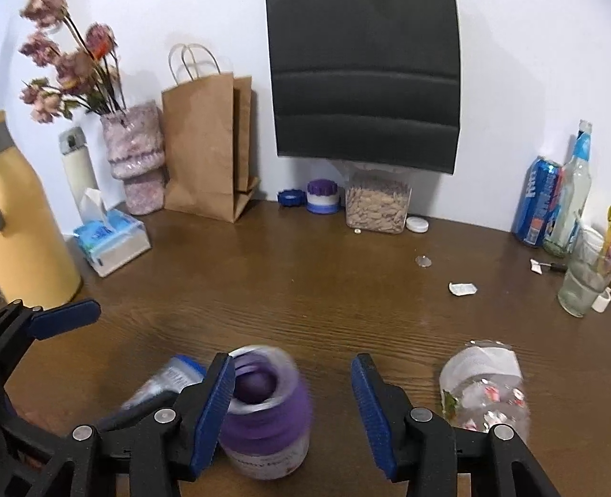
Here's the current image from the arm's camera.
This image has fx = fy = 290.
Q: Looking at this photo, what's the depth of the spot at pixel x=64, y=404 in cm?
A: 19.2 cm
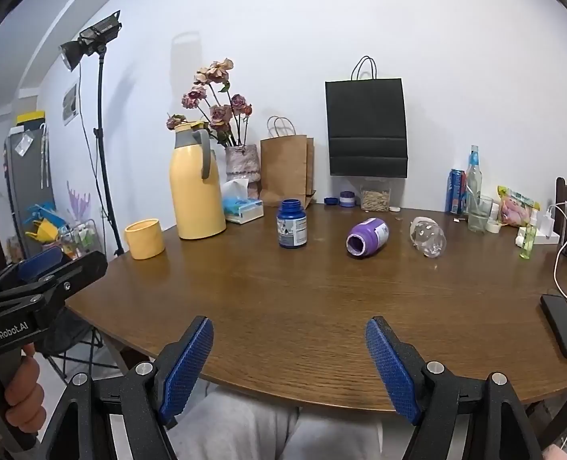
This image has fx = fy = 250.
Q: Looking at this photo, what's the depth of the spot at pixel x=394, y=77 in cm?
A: 68.6 cm
